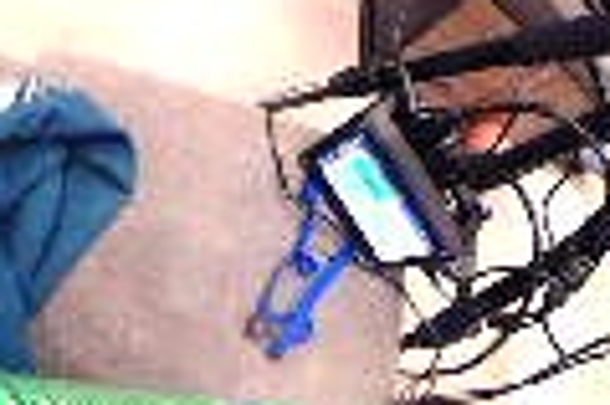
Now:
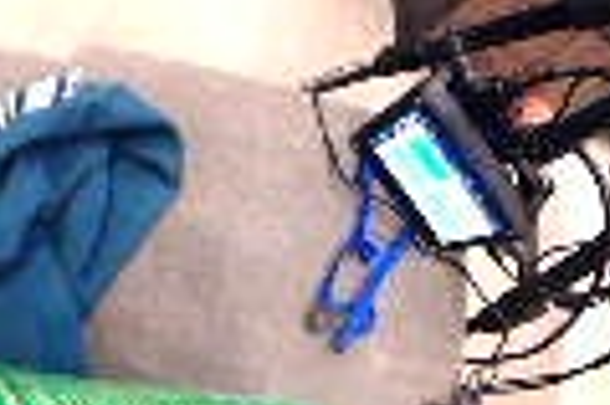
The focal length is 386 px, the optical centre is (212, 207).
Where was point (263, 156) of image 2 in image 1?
[213, 168]
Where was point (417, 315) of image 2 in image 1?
[354, 328]
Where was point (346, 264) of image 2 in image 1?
[285, 276]
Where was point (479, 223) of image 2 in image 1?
[417, 243]
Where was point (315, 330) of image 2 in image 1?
[253, 338]
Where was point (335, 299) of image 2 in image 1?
[274, 309]
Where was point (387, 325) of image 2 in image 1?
[323, 336]
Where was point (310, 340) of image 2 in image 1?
[247, 347]
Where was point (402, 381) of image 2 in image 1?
[336, 392]
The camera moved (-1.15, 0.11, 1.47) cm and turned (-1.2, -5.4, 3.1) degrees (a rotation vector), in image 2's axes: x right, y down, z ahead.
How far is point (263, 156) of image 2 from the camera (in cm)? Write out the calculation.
Match in image 1: (213, 168)
Lens distortion: small
Without the rotation = (213, 168) rotated by (1.2, 5.4, -3.1) degrees = (247, 159)
Shift in x = 247 - 263 = -16 px
Pixels from centre = 247 - 212 = 35 px
Depth = (focal length · move right - pixels from centre · move ahead) / shift = (386 · (-1.15) - 35 · 1.47) / (-16) = (-443.9 - 51.45) / (-16) = -495.35 / (-16) = 31.0 cm
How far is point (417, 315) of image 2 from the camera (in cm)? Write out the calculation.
Match in image 1: (354, 328)
Lens distortion: too large to triangulate
Estimated depth ≈ 30.3 cm
